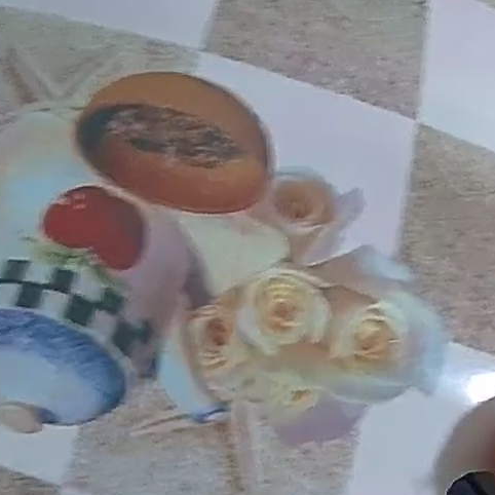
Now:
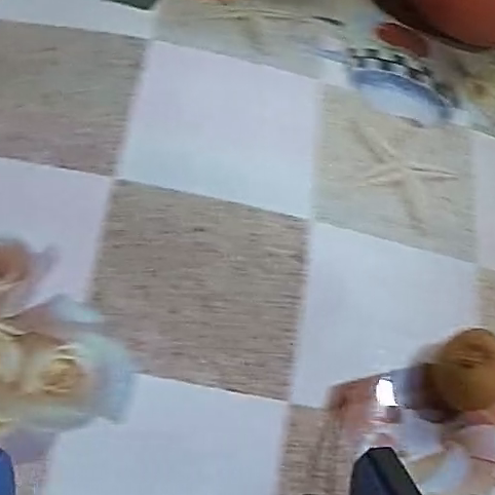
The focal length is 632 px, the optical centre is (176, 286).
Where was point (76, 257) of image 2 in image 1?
[383, 204]
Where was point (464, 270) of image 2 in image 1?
out of view
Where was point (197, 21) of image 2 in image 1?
out of view
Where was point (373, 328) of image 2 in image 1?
out of view
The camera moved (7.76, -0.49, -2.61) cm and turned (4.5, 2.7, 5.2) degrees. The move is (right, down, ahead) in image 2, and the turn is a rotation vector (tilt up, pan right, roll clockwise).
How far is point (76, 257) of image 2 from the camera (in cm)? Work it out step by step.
In image 1: (383, 204)
Lens distortion: too large to triangulate
Depth ≈ 19.4 cm
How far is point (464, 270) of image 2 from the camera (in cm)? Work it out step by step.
In image 1: out of view, so can't triangulate
Depth ≈ 20.8 cm
